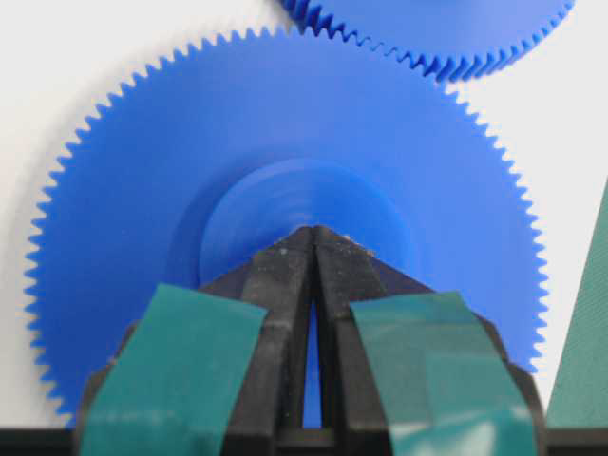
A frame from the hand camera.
Q: The surface at x=179, y=79 or the surface at x=101, y=439: which one is farther away from the camera?
A: surface at x=179, y=79
Q: Find the depth of the surface at x=45, y=32. Answer in centimetres. A rough figure will do.
A: 15
Q: Distance of the surface at x=469, y=250 from the lens (centimetres)? A rough figure will do.
A: 16
